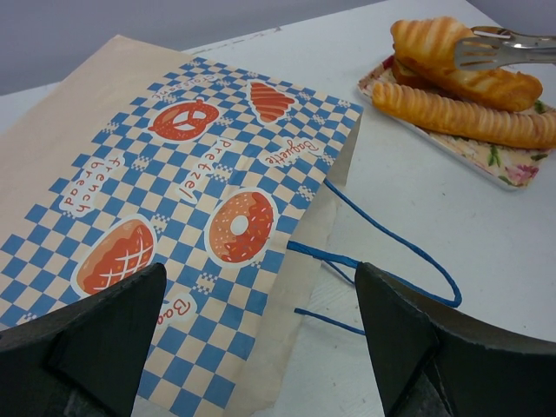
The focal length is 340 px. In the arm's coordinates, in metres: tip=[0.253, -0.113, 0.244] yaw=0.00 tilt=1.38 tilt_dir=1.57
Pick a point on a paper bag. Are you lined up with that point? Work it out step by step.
Paper bag: pixel (186, 162)
Spot straight below the gripper: (264, 291)
Offset right in the image: about -0.055 m
Offset up in the image: about 0.090 m
Image right, in the arm's axes = (cos(yaw), sin(yaw)) = (cos(0.00), sin(0.00)) = (1.000, 0.000)
Image up, in the arm's axes = (-sin(yaw), cos(yaw)) = (0.000, 1.000)
Move = offset right * image right + offset up * image up = -0.055 * (1.000, 0.000) + 0.090 * (0.000, 1.000) = (-0.055, 0.090) m
Target = tip + move = (0.253, -0.113) + (-0.055, 0.090) = (0.198, -0.023) m
Length of the move = sqrt((-0.055)^2 + 0.090^2) = 0.105 m
Lined up (within 0.02 m)? 0.105 >= 0.02, so no
